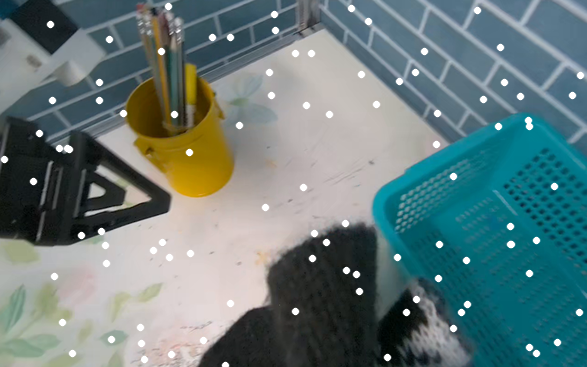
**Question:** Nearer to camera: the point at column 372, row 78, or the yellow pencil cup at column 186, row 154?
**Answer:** Pretty sure it's the yellow pencil cup at column 186, row 154.

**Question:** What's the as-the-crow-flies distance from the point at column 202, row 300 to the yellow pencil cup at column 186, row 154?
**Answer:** roughly 16.4 cm

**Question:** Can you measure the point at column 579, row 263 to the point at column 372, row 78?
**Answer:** Somewhere around 42.3 cm.

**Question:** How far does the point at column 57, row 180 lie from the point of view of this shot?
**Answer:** Somewhere near 21.6 cm.

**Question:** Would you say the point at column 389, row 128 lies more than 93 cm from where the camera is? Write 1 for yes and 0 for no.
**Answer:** 0

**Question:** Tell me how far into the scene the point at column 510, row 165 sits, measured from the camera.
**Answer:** Estimated at 40.4 cm.

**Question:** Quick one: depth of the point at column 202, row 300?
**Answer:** Estimated at 38.2 cm.

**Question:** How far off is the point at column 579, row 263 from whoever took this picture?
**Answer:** Estimated at 36.4 cm.

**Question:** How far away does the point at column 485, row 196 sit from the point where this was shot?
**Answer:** 43.7 cm, roughly.

